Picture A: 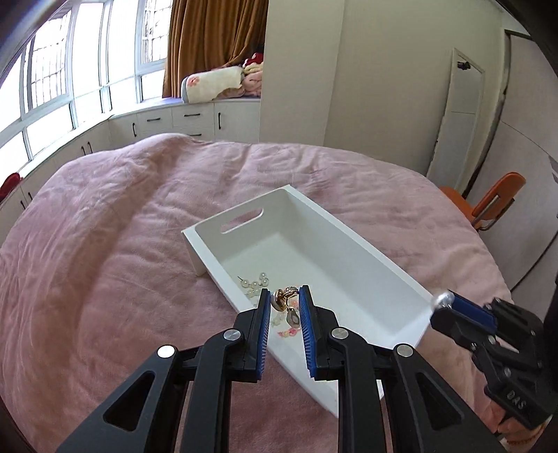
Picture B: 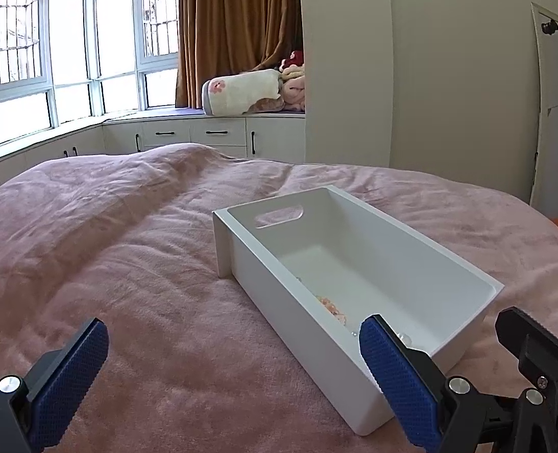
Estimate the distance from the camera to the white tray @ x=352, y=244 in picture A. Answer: roughly 27.3 centimeters
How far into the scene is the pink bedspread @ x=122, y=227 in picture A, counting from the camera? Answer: roughly 34.2 centimeters
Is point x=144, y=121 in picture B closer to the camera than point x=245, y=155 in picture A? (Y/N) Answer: N
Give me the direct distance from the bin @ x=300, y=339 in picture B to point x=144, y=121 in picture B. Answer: roughly 193.9 centimeters
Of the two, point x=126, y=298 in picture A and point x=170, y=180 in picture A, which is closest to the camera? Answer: point x=126, y=298 in picture A
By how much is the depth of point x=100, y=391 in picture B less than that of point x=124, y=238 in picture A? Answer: 10.1 centimeters
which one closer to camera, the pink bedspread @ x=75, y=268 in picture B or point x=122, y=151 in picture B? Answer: the pink bedspread @ x=75, y=268 in picture B
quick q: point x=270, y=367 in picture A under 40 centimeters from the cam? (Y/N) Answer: Y
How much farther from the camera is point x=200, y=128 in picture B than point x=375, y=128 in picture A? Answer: 66.6 centimeters
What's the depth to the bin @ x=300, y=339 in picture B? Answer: roughly 27.0 centimeters
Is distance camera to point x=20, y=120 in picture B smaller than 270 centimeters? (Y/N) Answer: Y
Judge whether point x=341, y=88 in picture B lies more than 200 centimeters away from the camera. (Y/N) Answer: N
